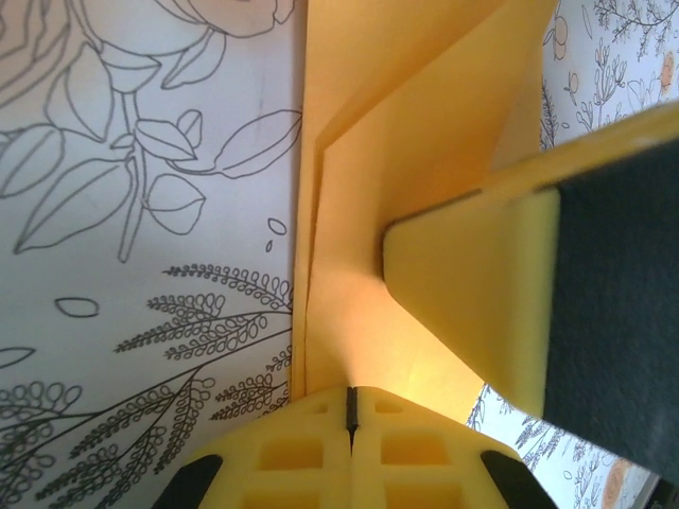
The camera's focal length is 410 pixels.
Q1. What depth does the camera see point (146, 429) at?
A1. 6.8 cm.

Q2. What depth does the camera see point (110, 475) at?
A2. 6.5 cm.

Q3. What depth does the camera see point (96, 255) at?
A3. 6.0 cm.

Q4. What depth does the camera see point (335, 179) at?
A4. 8.3 cm.

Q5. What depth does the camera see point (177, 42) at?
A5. 6.3 cm.

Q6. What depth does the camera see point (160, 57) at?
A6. 6.2 cm.

